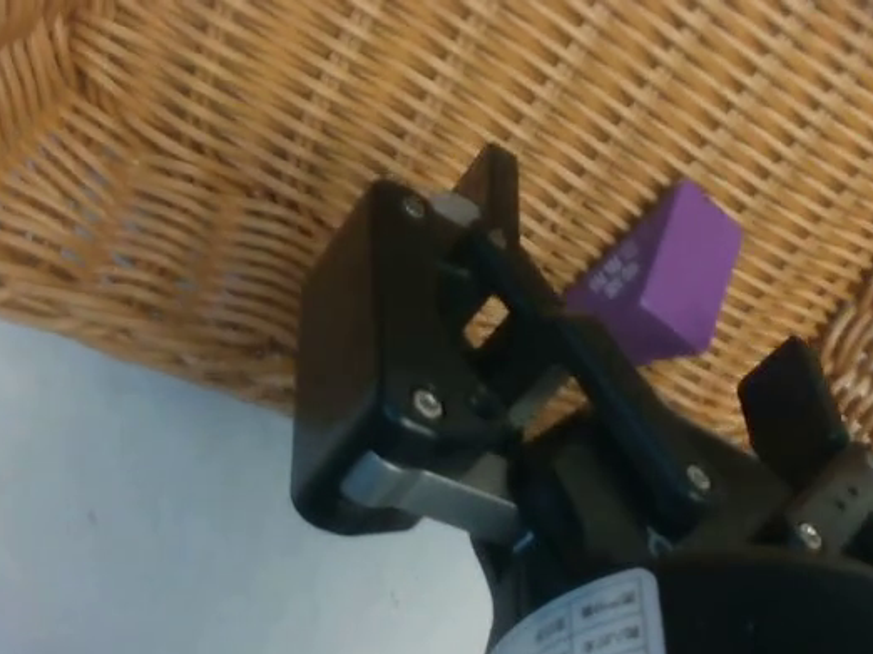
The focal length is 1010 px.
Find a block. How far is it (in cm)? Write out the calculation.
Position in the image: (664, 275)
Edges: (624, 236), (715, 327)
Span in pixels = sqrt((715 - 624)^2 + (327 - 236)^2) = 129 px
Real span: about 3.7 cm
Depth = focal length * real span / span in pixels = 1010 * 3.7 / 129 = 29.0 cm
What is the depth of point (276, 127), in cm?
25.9
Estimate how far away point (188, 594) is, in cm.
34.0
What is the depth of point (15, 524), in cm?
31.1
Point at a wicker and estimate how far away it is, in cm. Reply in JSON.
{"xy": [203, 199], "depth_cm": 25.6}
